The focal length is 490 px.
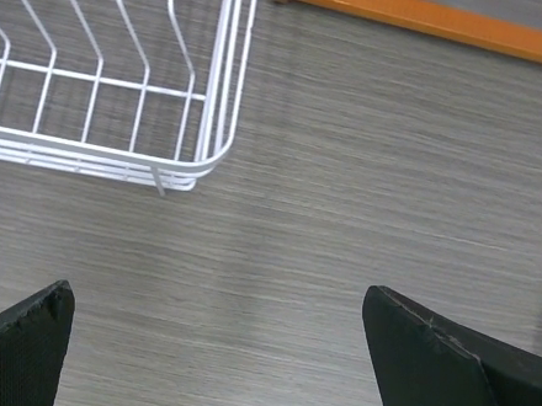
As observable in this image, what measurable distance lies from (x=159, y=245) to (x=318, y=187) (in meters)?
0.12

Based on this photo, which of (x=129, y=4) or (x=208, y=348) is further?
(x=129, y=4)

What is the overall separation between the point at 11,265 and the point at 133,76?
0.15 metres

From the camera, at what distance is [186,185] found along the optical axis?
313 mm

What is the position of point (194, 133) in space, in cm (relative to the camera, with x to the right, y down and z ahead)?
(-5.3, -4.7, 33.3)

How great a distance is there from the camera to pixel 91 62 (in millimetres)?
333

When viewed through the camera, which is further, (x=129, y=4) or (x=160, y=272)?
(x=129, y=4)

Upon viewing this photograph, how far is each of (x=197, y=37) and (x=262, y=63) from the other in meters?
0.05

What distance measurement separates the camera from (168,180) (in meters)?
0.31

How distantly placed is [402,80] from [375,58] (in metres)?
0.03

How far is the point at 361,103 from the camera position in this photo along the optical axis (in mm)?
363

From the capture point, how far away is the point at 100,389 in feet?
0.92

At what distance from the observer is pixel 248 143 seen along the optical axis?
1.114 ft

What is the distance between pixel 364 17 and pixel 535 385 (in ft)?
1.15

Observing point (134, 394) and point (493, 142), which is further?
point (493, 142)

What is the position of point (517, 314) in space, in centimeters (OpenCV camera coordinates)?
(17.2, 7.8, 34.4)

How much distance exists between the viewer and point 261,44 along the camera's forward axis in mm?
360

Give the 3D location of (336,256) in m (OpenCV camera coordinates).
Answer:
(0.044, 0.037, 0.331)

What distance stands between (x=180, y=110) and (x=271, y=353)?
17.6 centimetres

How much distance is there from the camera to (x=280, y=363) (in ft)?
1.00

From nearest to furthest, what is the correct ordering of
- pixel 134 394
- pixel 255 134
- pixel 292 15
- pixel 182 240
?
pixel 134 394, pixel 182 240, pixel 255 134, pixel 292 15

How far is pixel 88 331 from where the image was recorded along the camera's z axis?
289 millimetres

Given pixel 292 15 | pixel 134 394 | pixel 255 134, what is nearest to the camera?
pixel 134 394
